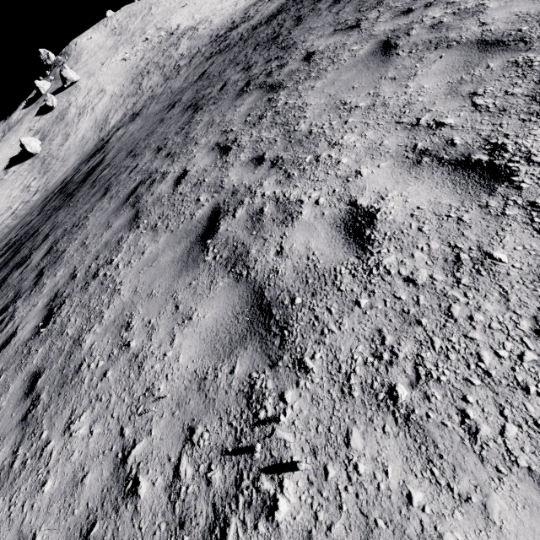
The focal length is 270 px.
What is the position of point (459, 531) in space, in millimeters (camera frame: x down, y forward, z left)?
(1098, 1136, -797)

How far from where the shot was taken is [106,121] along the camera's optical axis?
104ft

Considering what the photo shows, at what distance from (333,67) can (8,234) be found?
25.5 m

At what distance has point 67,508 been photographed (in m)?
2.01

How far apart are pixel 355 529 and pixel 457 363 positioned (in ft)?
3.19

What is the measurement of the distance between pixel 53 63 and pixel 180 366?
9069cm

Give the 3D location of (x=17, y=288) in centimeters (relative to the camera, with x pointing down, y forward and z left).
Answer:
(45, 642, 601)

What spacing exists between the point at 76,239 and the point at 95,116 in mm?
38541

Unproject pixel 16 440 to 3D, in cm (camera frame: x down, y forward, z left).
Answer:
(172, 273, 256)

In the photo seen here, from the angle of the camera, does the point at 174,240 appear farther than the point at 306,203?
Yes

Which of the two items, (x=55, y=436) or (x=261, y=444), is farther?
(x=55, y=436)

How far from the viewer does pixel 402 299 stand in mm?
1833

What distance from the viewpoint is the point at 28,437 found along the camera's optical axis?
8.76 ft

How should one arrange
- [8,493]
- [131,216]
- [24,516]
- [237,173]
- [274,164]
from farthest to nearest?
[131,216], [237,173], [274,164], [8,493], [24,516]

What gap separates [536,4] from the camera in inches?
128

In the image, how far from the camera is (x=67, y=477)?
85.7 inches

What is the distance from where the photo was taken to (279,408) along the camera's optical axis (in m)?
1.75

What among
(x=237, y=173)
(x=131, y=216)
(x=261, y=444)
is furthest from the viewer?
(x=131, y=216)

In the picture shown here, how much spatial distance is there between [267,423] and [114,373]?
1.78m

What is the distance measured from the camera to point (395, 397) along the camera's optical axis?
59.6 inches

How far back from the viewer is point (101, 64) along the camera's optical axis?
46.2 m

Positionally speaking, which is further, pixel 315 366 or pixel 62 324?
pixel 62 324

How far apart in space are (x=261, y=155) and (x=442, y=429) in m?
3.90
